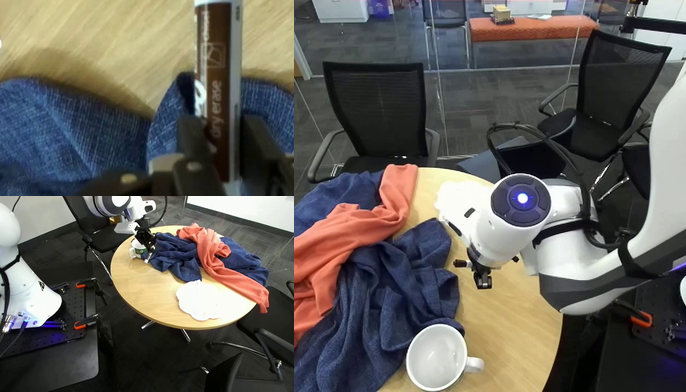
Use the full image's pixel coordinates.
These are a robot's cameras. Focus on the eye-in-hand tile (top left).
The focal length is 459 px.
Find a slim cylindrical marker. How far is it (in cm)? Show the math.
Pixel: (217, 51)
Edges: (194, 83), (240, 83)
Size in the image = 240 - 194 = 46 px
Actual size ~ 1.6 cm
Distance = focal length * actual size / size in the image = 459 * 1.6 / 46 = 16.0 cm
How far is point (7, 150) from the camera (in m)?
0.41
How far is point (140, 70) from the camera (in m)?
0.33
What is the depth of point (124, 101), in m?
0.35
